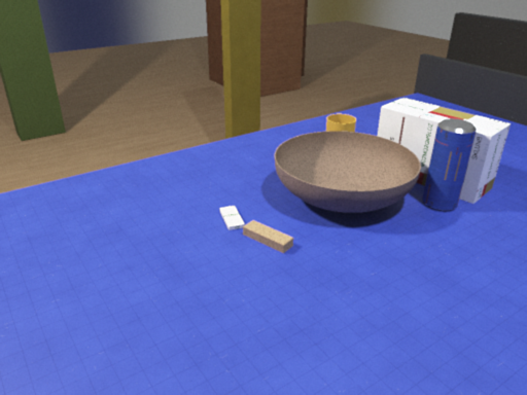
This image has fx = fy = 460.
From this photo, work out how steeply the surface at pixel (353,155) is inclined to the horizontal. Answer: roughly 47°
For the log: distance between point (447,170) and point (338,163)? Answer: roughly 7.7 inches
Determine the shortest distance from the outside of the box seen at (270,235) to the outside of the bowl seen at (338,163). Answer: roughly 2.6 inches
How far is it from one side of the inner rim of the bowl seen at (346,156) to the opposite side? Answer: roughly 8.7 inches
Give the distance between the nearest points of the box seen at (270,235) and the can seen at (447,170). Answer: roughly 9.4 inches
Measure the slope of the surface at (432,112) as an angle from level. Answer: roughly 0°
